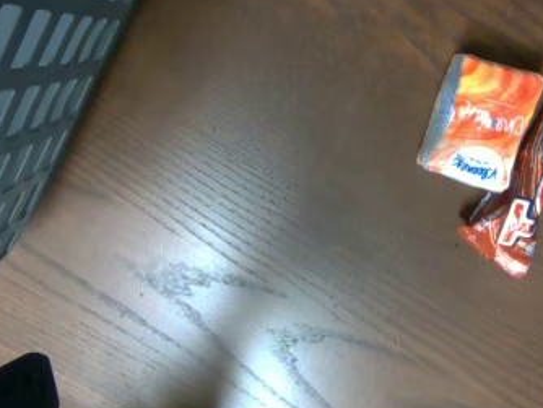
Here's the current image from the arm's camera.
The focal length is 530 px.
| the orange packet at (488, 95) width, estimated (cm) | 5.4 |
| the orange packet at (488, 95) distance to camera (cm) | 30.9 |
